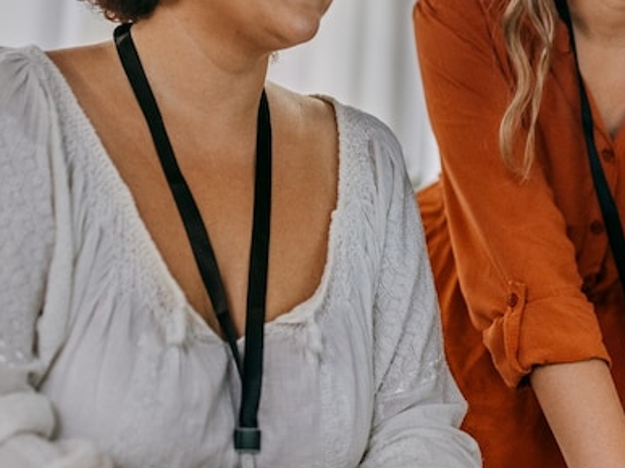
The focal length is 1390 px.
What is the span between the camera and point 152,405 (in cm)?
112

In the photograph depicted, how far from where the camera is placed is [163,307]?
1.16 m

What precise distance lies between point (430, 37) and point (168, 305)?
0.62 metres

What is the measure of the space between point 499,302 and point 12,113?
611 millimetres

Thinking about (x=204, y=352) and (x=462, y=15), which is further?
(x=462, y=15)

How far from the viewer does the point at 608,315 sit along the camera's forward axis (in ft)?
5.60

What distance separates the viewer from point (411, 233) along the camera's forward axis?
55.4 inches

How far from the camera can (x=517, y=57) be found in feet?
5.30

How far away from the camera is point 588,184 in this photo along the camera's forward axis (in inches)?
66.6

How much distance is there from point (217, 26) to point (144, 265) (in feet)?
0.89

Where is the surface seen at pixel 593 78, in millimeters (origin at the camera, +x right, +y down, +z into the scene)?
(345, -192, 1712)

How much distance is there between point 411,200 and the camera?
1430mm

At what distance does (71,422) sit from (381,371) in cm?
34

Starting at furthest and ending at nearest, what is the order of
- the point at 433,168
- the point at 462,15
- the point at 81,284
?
1. the point at 433,168
2. the point at 462,15
3. the point at 81,284

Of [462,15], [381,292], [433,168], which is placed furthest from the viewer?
[433,168]

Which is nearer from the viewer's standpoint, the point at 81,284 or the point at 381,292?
the point at 81,284

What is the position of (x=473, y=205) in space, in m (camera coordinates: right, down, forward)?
(0.18, -0.03, 1.55)

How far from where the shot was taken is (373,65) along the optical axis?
4.45 m

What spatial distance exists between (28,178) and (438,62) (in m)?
0.64

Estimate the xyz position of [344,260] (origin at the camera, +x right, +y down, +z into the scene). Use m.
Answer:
(0.03, 0.02, 1.32)

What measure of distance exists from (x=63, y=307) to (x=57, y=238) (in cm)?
6

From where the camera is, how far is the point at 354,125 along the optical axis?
4.78ft

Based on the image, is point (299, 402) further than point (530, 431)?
No
